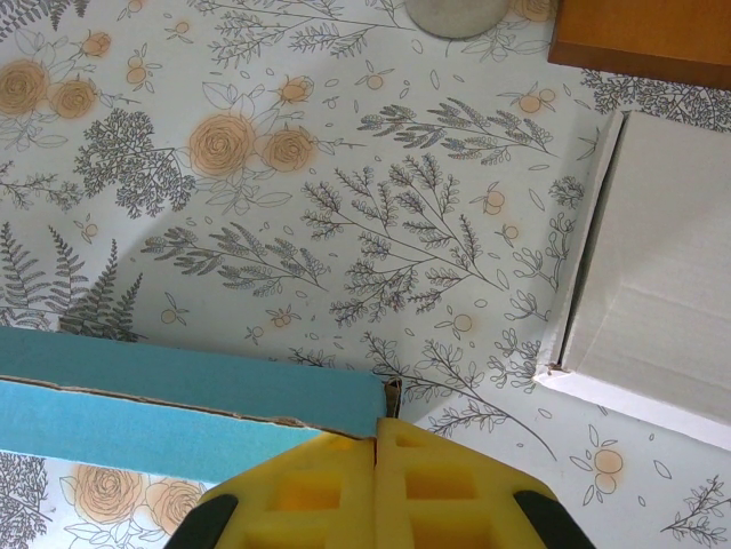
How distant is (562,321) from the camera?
197 millimetres

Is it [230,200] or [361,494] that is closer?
[361,494]

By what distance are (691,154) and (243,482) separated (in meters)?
0.23

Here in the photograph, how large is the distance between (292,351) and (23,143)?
22.0 centimetres

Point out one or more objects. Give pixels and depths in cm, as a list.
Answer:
- white box (661, 285): 19.4 cm

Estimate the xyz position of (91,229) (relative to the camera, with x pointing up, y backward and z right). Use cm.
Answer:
(2.6, -26.1, -16.4)

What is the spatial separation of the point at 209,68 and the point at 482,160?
0.581ft

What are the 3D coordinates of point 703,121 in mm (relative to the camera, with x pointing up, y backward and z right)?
(83, -239, 181)

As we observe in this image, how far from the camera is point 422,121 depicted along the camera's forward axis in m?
0.26

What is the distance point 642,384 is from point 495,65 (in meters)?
0.19

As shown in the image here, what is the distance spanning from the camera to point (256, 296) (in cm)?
24.4

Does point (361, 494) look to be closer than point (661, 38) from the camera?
Yes

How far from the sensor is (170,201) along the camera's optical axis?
260 mm

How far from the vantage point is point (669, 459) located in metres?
0.21

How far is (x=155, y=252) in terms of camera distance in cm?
25.4

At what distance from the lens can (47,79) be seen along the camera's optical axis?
0.935 ft

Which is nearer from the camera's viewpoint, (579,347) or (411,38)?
(579,347)

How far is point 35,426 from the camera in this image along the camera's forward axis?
0.10 metres
